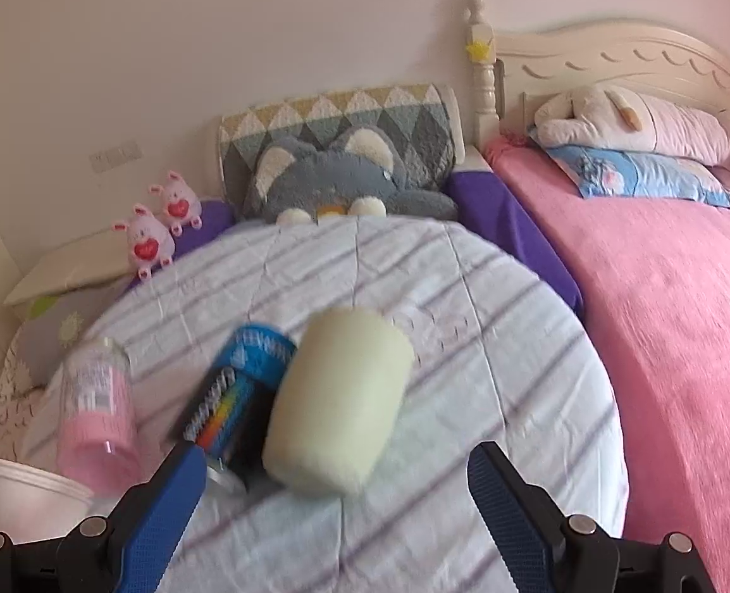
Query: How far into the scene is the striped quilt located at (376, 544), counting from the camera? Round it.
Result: The depth is 19 centimetres.
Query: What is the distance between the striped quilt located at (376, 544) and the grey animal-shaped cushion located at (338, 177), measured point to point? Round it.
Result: Straight line: 86 centimetres.
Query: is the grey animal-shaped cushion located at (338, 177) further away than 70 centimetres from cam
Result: yes
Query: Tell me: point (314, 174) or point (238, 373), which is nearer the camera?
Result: That's point (238, 373).
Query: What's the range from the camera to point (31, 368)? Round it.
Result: Maybe 91 centimetres.
